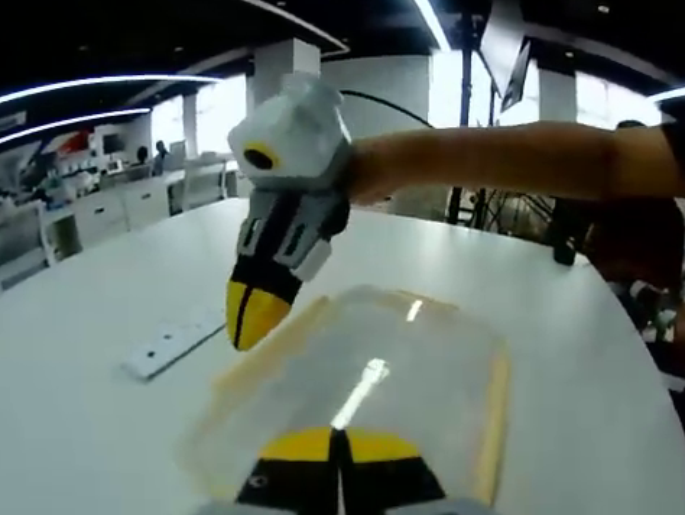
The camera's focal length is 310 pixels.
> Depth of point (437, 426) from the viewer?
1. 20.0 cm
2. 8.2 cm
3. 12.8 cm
1
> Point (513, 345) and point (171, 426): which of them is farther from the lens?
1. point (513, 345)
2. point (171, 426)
1
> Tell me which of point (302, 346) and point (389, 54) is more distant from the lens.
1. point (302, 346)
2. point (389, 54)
2
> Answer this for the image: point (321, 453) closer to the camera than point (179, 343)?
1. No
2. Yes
2
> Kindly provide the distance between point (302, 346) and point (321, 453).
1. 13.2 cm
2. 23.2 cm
2
